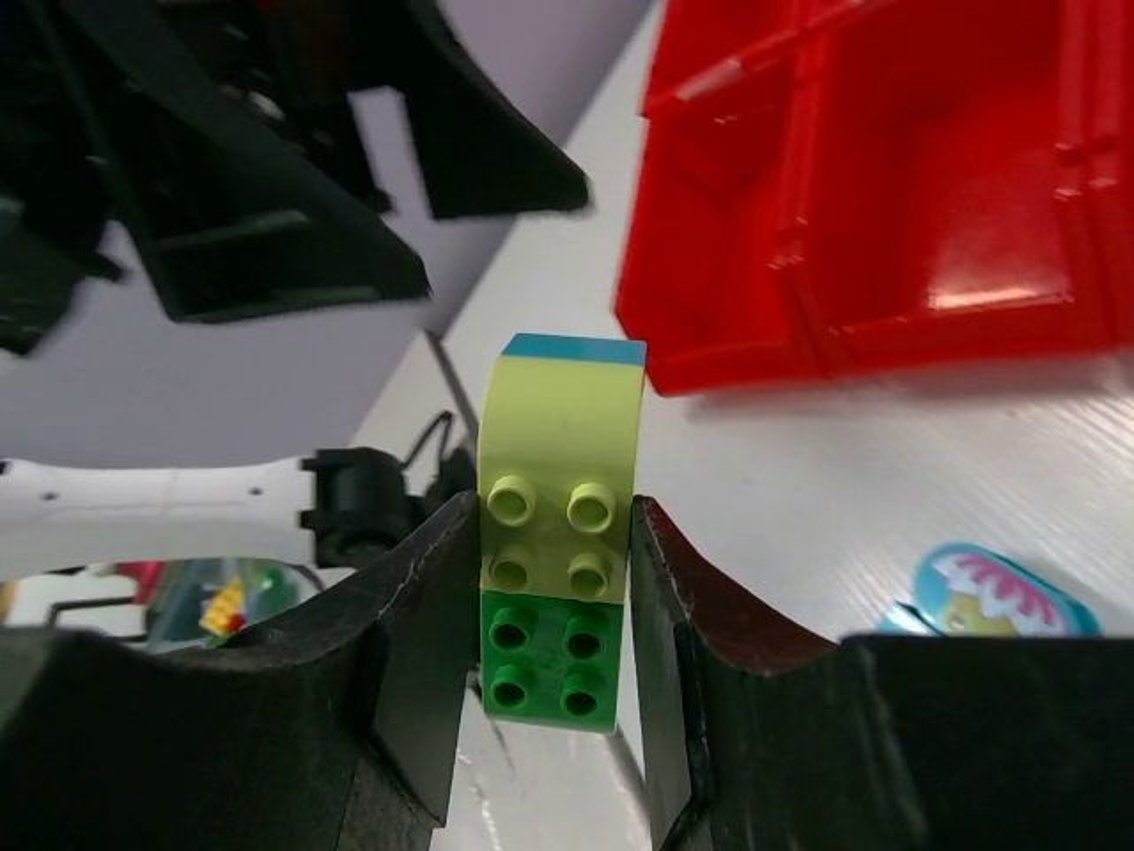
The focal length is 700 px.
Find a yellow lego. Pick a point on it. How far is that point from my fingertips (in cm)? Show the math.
Where the fingertips would meet: at (555, 508), depth ≈ 14.9 cm
Yellow lego: at (557, 451), depth ≈ 14.1 cm
Ahead = object depth − fingertip depth = 14.1 − 14.9 = -0.8 cm
Right of the fingertips ≈ 0.1 cm
Down from the fingertips ≈ -1.3 cm
Total distance = √(ahead² + right² + down²) = √((-0.8)² + 0.1² + (-1.3)²) = 1.5 cm
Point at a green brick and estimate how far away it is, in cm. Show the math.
Position in the image: (550, 648)
Edges: (483, 655), (617, 669)
Size in the image = √((617 − 483)² + (669 − 655)²) = 135 px
Real size ≈ 3.0 cm
Depth = focal length × real size ÷ size in the image = 700 × 3.0 ÷ 135 = 15.6 cm
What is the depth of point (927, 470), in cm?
33.1
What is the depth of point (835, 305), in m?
0.337
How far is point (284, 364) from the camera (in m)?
0.760
